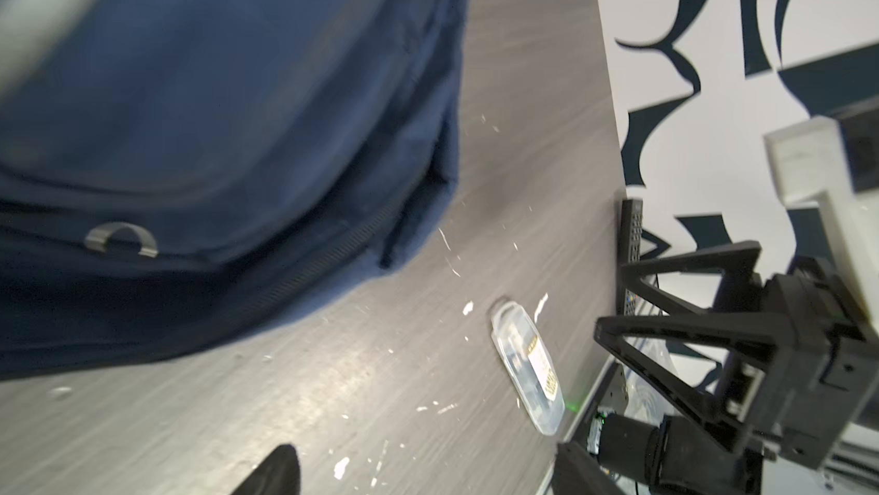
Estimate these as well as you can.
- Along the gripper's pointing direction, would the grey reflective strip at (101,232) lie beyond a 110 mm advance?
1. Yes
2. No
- 2
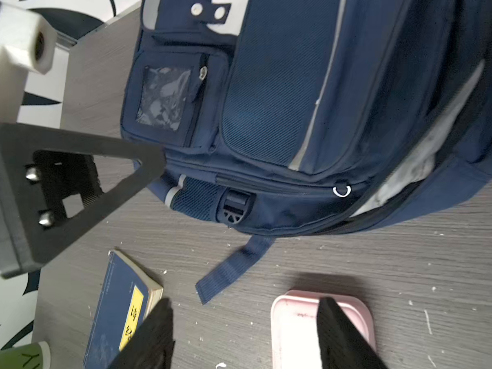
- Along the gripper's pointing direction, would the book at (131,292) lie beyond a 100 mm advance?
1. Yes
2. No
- 1
